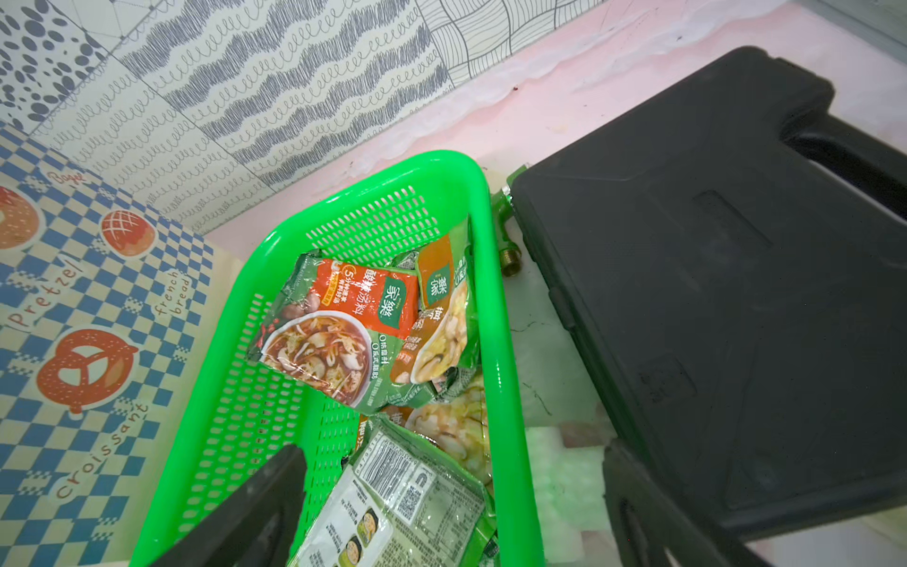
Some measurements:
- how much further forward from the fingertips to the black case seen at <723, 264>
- 8.6cm.
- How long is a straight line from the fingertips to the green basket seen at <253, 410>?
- 26.0cm.
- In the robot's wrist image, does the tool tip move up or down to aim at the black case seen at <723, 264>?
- Up.
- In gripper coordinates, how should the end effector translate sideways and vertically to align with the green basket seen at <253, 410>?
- Left: 17.5cm, down: 13.5cm.
